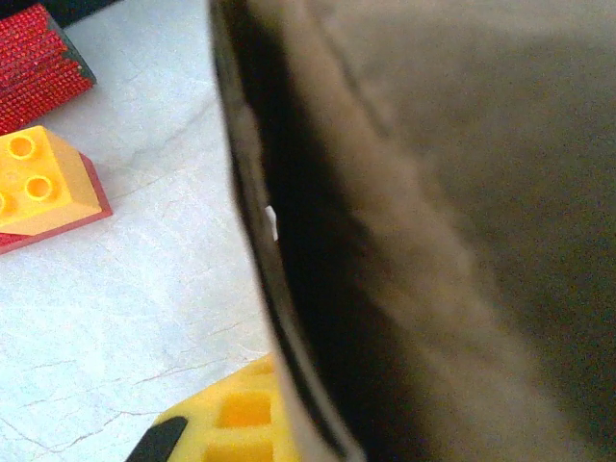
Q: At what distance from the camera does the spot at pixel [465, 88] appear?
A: 178 mm
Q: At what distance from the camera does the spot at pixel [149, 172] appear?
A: 204 mm
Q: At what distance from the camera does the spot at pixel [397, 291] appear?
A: 162 mm
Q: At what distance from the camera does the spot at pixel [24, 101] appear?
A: 170 mm
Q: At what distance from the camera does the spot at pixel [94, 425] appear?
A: 193 mm
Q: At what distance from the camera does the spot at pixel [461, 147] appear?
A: 174 mm
